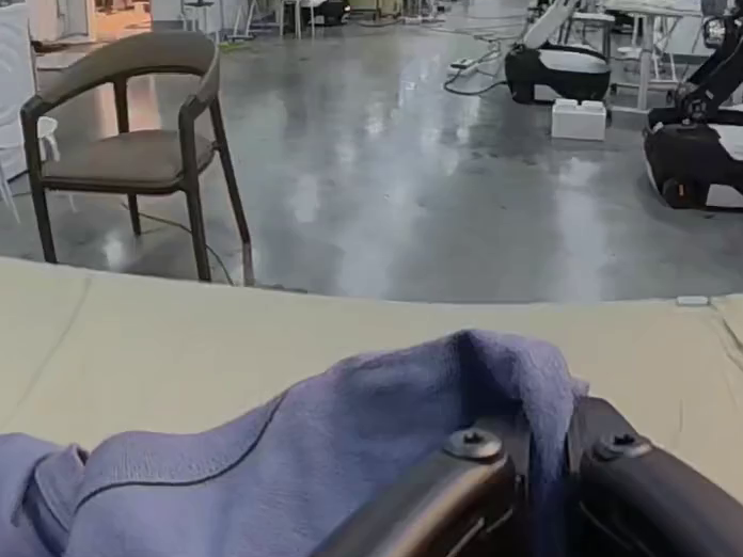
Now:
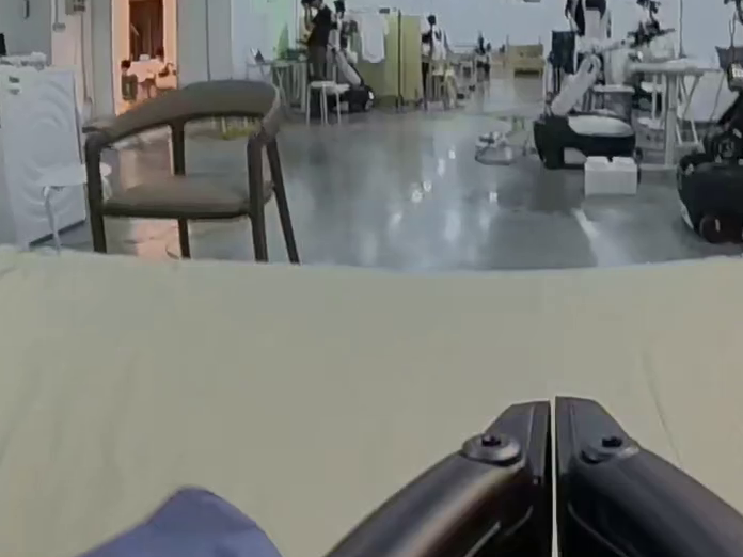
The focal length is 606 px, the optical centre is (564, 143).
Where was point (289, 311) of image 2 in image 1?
[189, 356]
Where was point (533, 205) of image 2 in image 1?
[496, 147]
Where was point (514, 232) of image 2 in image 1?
[471, 182]
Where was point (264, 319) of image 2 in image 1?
[163, 368]
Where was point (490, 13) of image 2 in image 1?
out of view
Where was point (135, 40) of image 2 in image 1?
out of view
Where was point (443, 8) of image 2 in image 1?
out of view
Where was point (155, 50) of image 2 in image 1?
out of view
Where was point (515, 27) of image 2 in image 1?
out of view
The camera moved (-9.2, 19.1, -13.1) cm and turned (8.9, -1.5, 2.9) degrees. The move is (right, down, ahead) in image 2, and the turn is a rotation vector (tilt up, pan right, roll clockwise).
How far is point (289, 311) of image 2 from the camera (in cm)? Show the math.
Same point in image 1: (189, 356)
Lens distortion: too large to triangulate
Estimated depth ≈ 80.3 cm
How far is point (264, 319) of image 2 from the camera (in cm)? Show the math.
Same point in image 1: (163, 368)
Lens distortion: too large to triangulate
Estimated depth ≈ 76.6 cm
